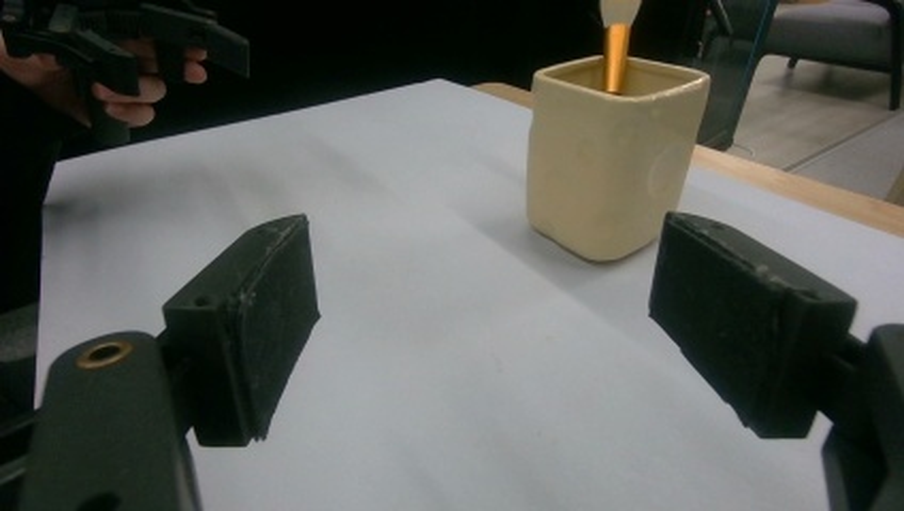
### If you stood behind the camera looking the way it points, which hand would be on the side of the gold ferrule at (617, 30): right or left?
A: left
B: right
B: right

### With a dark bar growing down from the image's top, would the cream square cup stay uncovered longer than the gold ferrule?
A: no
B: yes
B: yes

